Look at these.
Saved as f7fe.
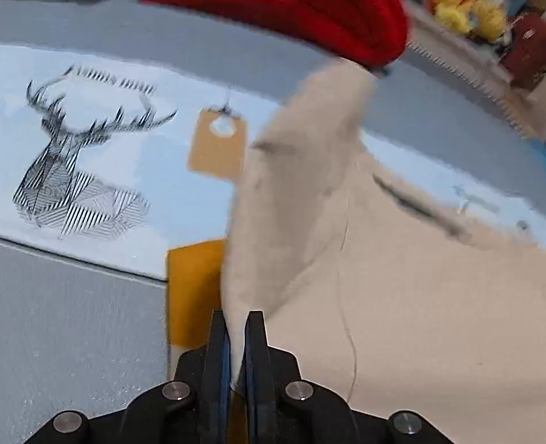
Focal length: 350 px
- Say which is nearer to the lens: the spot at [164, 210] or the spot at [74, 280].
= spot at [74, 280]
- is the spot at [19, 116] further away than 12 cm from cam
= yep
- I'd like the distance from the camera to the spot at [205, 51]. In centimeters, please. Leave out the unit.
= 49.6
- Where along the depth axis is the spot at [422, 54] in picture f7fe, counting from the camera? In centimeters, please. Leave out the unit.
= 112.2
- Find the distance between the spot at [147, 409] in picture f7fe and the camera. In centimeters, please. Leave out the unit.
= 6.5
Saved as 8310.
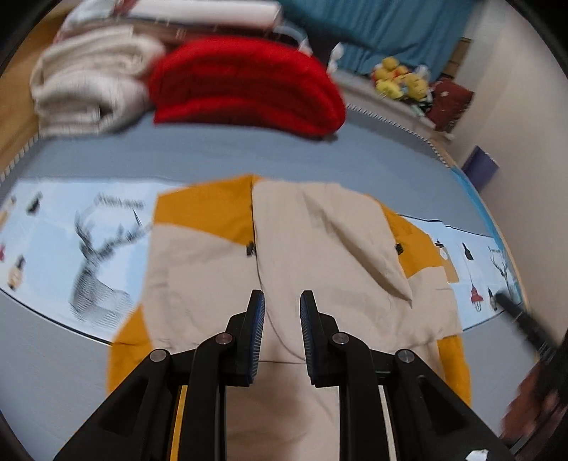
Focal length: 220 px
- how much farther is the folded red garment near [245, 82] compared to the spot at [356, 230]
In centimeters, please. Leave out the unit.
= 6.9
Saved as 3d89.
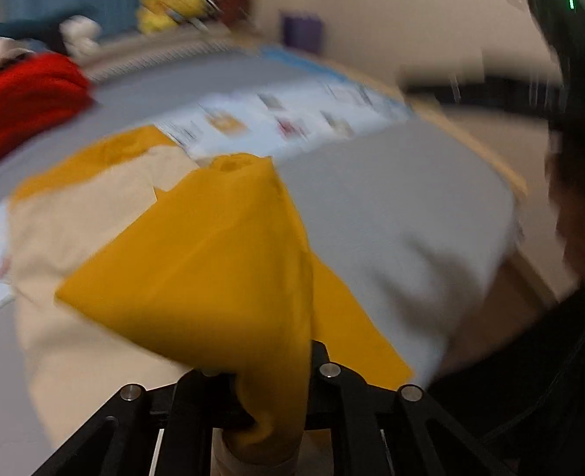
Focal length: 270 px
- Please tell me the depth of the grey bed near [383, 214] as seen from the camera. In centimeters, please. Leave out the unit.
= 41.3
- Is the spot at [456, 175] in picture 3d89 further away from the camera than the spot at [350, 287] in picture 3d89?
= yep
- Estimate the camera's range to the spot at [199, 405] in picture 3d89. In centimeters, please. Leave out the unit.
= 6.0
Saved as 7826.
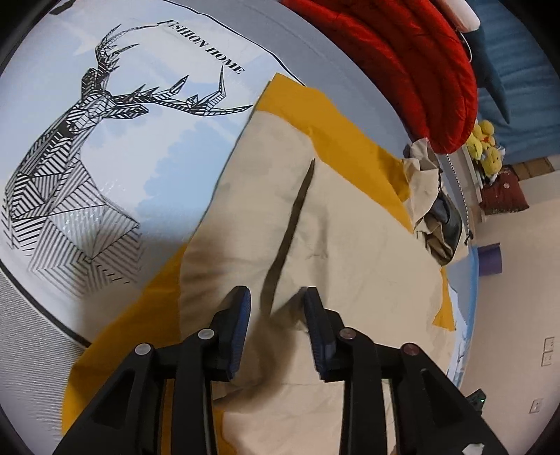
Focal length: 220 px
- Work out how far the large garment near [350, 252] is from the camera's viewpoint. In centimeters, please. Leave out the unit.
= 15.1
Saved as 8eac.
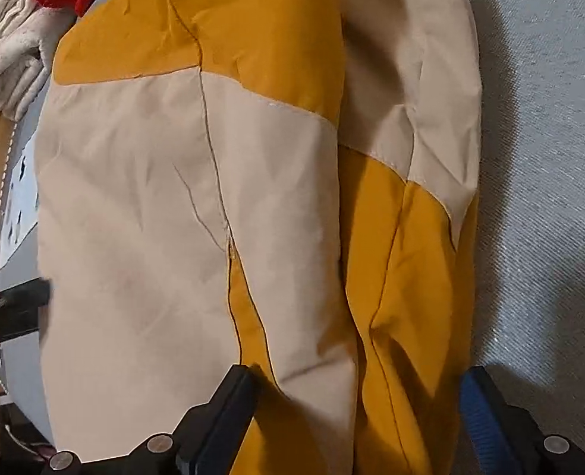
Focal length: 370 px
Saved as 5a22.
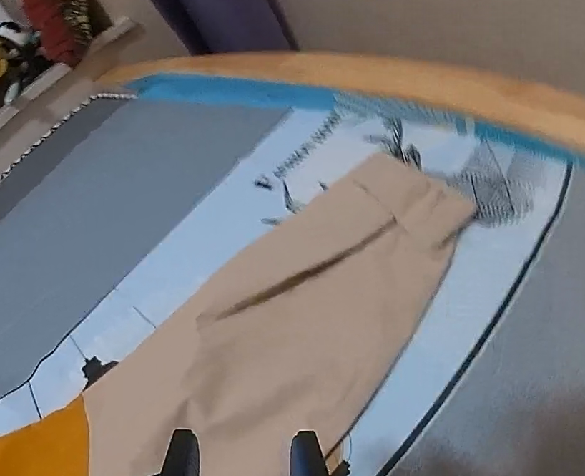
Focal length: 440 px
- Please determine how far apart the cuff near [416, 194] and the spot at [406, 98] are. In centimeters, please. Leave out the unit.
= 10.2
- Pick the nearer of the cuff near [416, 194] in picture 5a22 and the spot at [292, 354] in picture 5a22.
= spot at [292, 354] in picture 5a22
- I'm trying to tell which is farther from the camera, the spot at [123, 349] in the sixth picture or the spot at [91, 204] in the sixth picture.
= spot at [91, 204] in the sixth picture
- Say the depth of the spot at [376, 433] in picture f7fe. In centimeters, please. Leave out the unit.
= 6.3
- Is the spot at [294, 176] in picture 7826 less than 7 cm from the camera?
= nope
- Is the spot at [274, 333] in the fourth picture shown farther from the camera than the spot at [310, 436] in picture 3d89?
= nope
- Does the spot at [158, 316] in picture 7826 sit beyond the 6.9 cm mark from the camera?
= yep
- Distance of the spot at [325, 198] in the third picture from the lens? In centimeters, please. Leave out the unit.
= 41.8
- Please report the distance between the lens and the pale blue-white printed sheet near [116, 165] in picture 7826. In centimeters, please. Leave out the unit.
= 9.9
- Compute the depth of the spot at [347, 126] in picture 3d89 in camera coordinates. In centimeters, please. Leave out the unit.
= 61.4
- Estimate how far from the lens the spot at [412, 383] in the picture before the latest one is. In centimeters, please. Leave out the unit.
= 9.8
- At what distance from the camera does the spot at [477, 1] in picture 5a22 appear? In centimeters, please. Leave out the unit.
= 61.2
